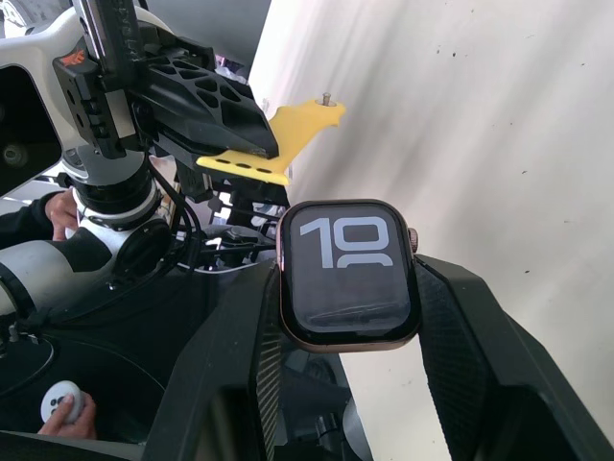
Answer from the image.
the spot at (570,109) z distance from camera - 115 mm
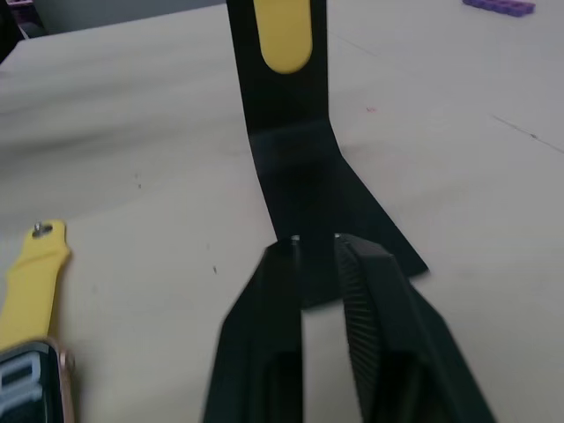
the spot at (64,347) z distance from camera - 130 mm
